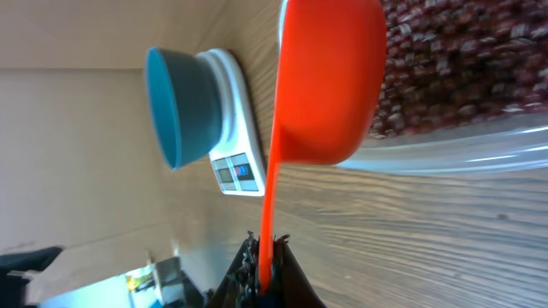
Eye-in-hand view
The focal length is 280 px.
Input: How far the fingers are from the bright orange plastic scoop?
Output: 73 millimetres
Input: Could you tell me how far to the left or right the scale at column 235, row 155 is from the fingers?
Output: Left by 54 millimetres
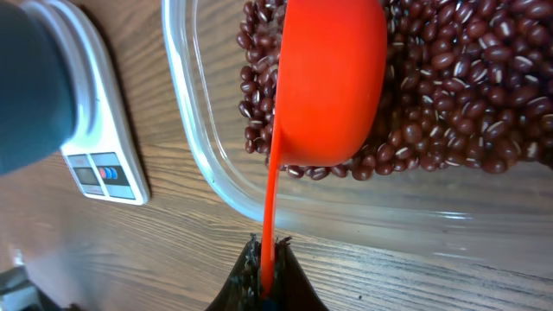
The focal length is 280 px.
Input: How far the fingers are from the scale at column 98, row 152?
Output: 282 millimetres
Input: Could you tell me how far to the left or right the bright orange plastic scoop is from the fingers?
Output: Right by 19 millimetres
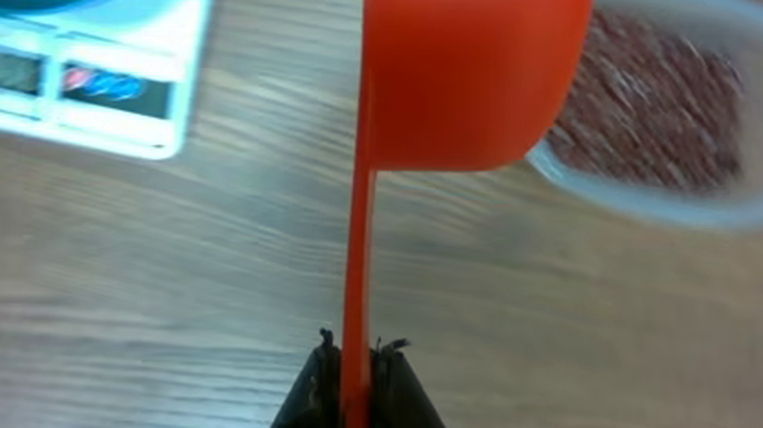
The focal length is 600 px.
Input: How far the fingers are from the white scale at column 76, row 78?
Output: 311 millimetres
